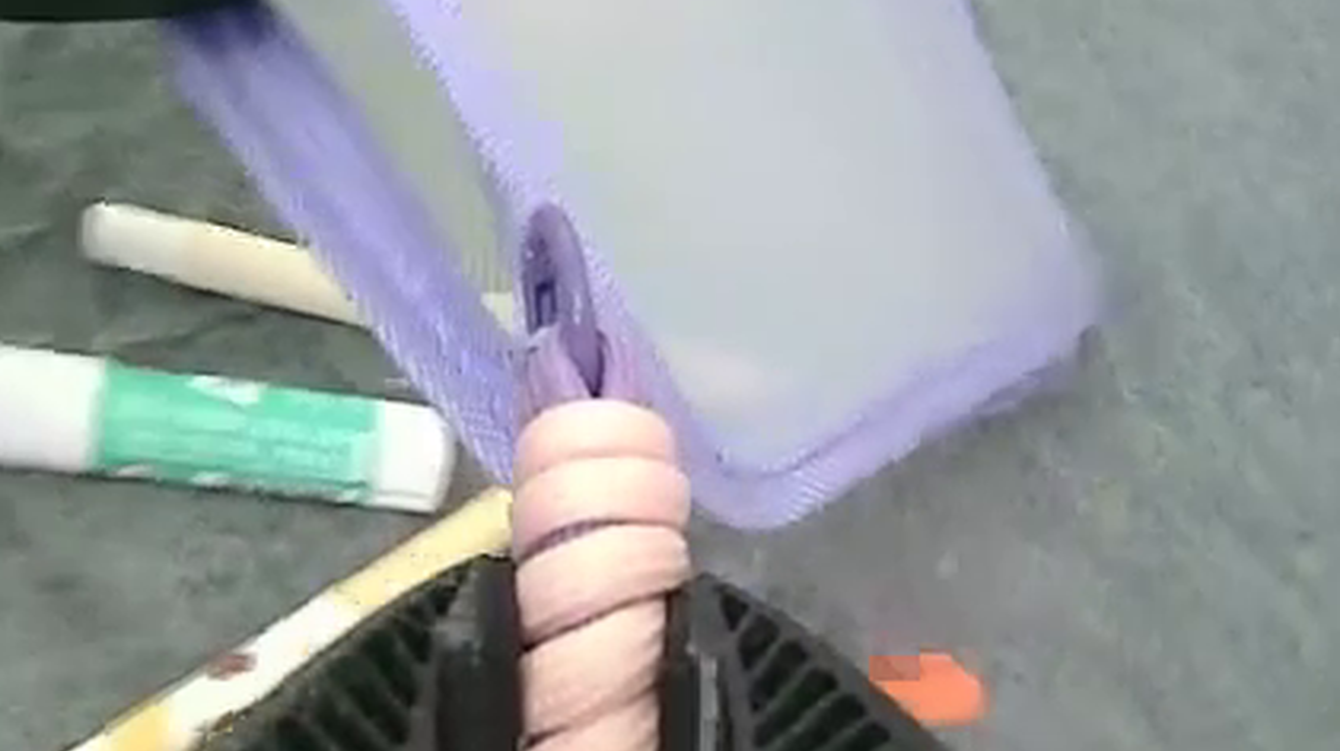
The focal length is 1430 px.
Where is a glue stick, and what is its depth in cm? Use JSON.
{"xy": [33, 408], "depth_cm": 24.0}
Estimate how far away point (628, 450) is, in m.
0.143
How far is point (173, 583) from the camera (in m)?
0.257
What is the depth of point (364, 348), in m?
0.285
